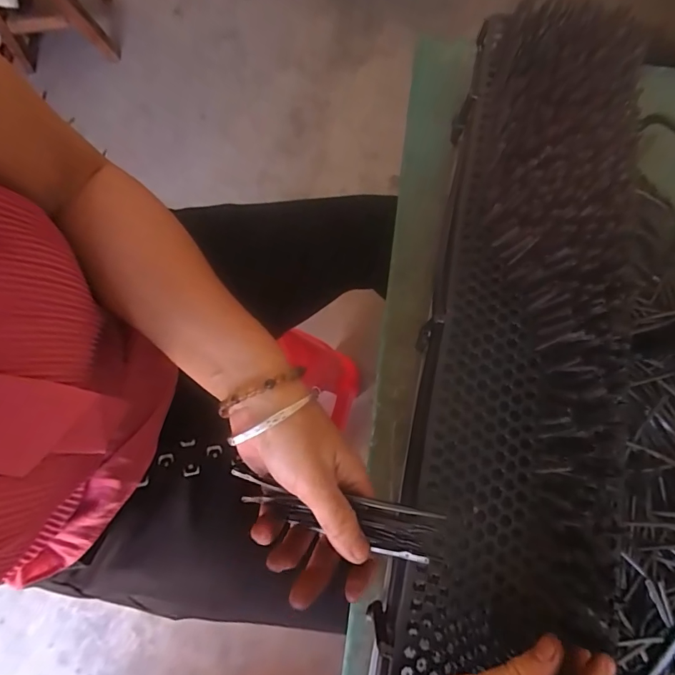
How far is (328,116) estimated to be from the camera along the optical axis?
3.837 ft

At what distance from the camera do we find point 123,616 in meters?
0.939

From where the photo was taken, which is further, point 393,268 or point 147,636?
point 147,636

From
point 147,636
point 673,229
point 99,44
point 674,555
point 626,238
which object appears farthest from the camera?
point 99,44

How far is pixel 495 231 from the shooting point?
0.303m

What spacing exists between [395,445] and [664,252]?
1.124ft

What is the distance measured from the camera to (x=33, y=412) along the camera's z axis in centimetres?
23.4

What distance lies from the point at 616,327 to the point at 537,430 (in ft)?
0.299

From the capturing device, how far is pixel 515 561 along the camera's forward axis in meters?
0.267

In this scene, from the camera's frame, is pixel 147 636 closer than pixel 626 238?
No

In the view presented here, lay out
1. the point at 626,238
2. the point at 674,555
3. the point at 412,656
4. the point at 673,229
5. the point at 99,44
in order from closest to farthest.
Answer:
the point at 412,656 → the point at 626,238 → the point at 674,555 → the point at 673,229 → the point at 99,44

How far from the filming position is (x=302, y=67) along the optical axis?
1153 millimetres

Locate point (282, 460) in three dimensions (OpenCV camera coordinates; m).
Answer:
(-0.030, 0.072, 0.249)

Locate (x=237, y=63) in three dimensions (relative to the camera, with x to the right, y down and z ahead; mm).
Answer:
(-261, -744, 1109)

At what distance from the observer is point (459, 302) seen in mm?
301

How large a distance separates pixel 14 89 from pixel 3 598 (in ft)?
3.637

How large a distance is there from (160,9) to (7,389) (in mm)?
1531

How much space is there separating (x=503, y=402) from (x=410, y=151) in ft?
0.915

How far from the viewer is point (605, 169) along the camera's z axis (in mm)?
287

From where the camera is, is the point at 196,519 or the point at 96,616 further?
the point at 96,616

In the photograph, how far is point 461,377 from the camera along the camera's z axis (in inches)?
11.54

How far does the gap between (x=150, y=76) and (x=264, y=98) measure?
394 millimetres

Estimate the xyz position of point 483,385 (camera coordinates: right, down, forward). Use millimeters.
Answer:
(109, 34, 292)
